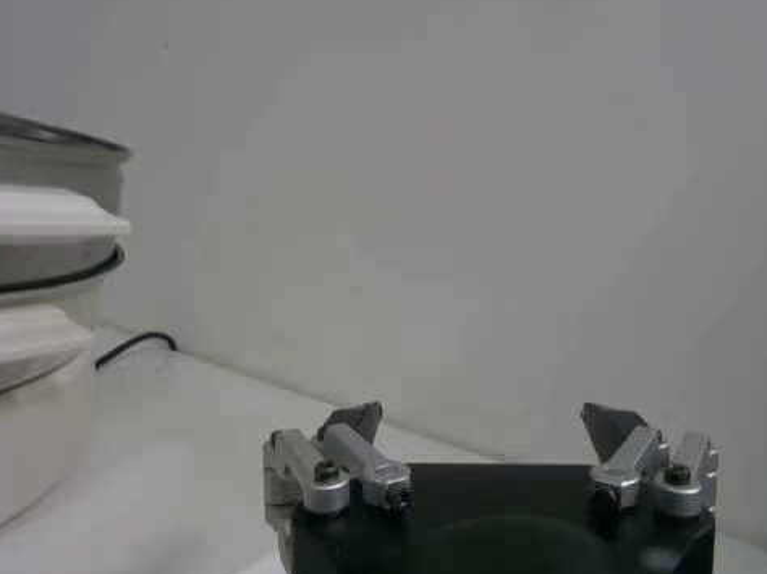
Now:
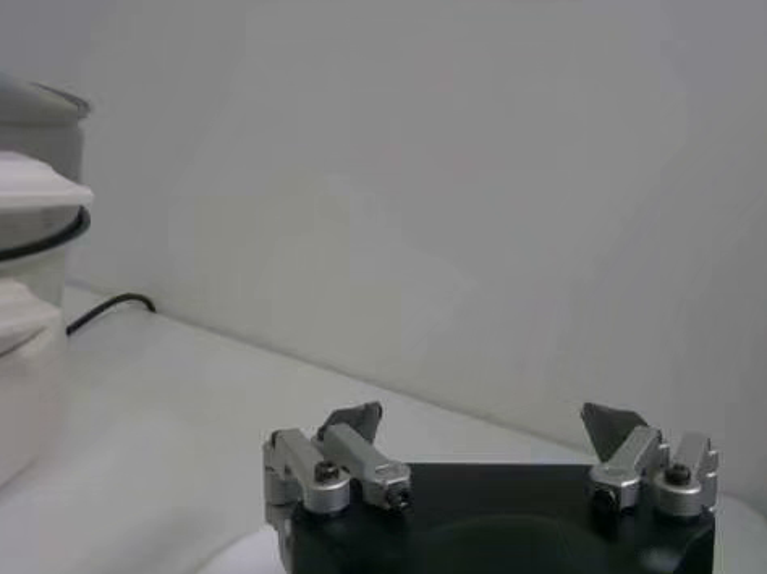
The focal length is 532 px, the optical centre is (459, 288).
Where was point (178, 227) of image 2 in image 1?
[201, 268]
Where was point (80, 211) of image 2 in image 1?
[115, 247]
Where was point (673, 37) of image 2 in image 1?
[667, 84]
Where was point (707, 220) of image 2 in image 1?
[708, 254]
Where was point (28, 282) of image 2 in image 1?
[66, 308]
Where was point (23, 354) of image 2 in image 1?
[56, 379]
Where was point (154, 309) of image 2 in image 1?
[175, 347]
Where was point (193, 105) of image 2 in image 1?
[219, 155]
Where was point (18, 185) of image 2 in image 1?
[64, 216]
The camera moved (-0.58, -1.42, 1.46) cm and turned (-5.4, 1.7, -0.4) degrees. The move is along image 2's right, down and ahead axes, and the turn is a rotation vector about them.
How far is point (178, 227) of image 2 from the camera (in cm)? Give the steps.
In image 1: (201, 268)
Lens distortion: small
Without the rotation = (201, 268) rotated by (5.4, -1.7, 0.4) degrees = (179, 215)
Shift in y = 215 - 227 = -12 px
Pixels from centre = 215 - 288 = -73 px
Depth = (focal length · move down - pixels from centre · move ahead) / shift = (532 · (-1.42) - (-73) · 1.46) / (-12) = (-755.44 - (-106.58)) / (-12) = -648.86 / (-12) = 54.1 cm
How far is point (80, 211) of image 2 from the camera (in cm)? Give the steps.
In image 1: (115, 247)
Lens distortion: small
Without the rotation = (115, 247) rotated by (5.4, -1.7, 0.4) degrees = (88, 192)
Shift in y = 192 - 211 = -19 px
Pixels from centre = 192 - 288 = -96 px
Depth = (focal length · move down - pixels from centre · move ahead) / shift = (532 · (-1.42) - (-96) · 1.46) / (-19) = (-755.44 - (-140.16)) / (-19) = -615.28 / (-19) = 32.4 cm
